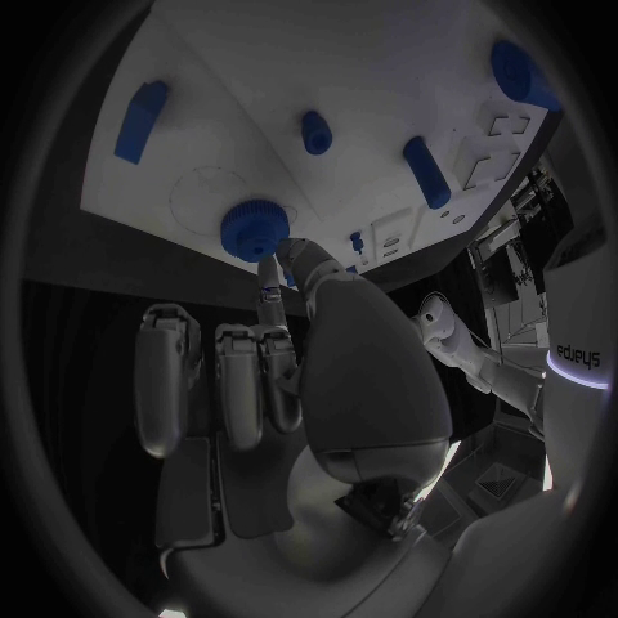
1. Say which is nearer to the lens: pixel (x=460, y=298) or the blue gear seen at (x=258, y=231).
The blue gear seen at (x=258, y=231).
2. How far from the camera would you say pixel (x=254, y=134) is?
7.5 cm.
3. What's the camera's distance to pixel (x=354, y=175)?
10.6 cm.
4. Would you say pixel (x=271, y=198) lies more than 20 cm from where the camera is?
Nope.
